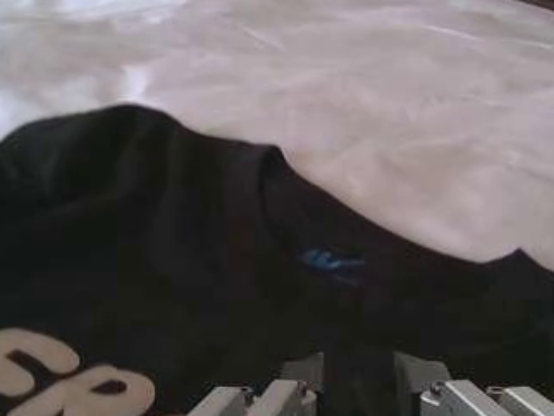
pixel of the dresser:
no dresser in this image
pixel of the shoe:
not in frame
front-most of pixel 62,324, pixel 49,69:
pixel 62,324
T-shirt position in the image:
47,270
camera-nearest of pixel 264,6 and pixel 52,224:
pixel 52,224
